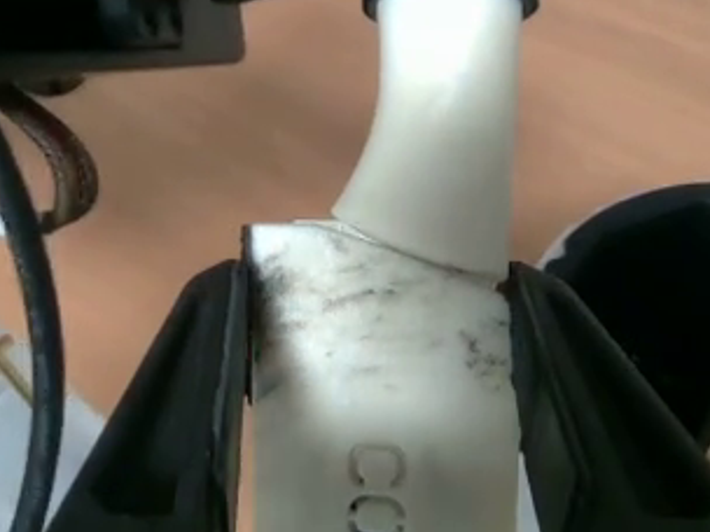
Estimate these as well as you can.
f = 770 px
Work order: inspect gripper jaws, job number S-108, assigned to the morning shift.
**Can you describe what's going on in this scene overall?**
A pale object with a wide lower part and a narrower, curved upper part sits between two black gripper jaws. Behind it is a tan, wood-like surface, with a dark cable on the left and a dark rounded object with a pale rim on the right.

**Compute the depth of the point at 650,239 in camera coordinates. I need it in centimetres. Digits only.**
26.7

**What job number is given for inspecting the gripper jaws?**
S-108

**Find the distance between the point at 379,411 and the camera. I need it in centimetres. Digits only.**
12.2

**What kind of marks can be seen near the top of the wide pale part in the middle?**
Dark smudges and streaks

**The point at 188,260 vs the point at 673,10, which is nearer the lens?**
point at 188,260

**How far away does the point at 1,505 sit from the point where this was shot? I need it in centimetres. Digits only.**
122.5

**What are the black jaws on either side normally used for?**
Gripping and holding objects

